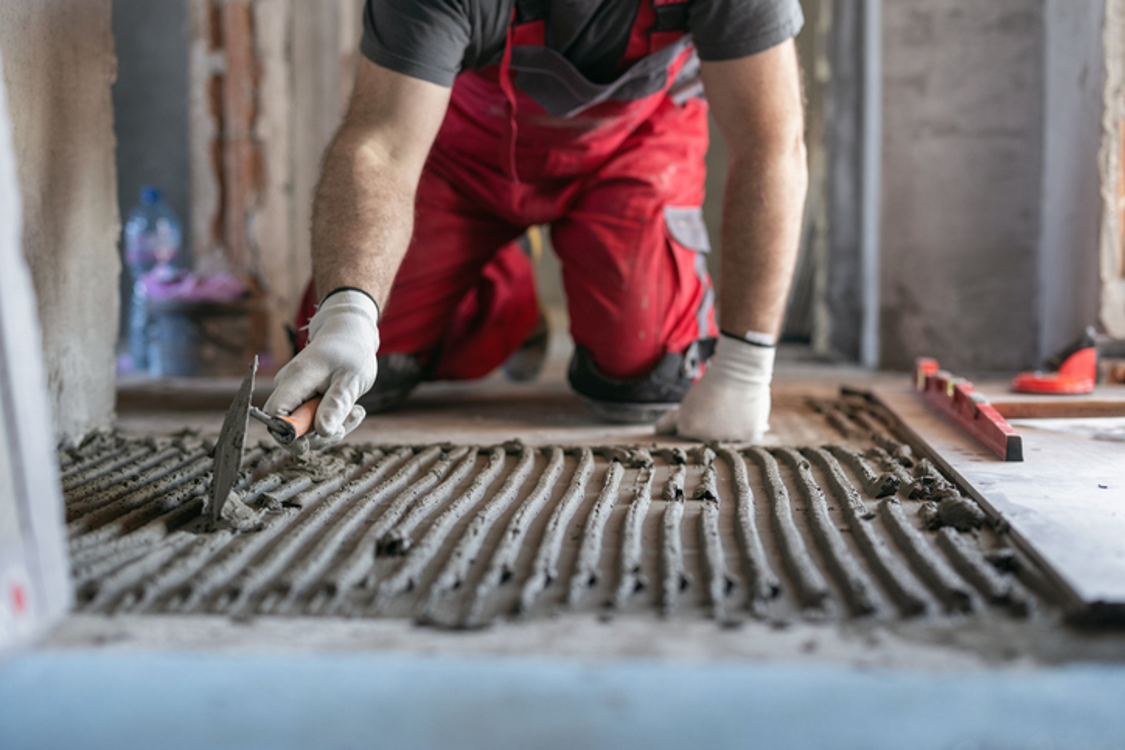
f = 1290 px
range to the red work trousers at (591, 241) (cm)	153.3
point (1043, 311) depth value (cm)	191.2
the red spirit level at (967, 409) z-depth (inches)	52.3
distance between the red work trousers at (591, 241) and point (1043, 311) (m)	0.778
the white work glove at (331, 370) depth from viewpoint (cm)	112.6
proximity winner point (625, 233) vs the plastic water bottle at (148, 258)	point (625, 233)
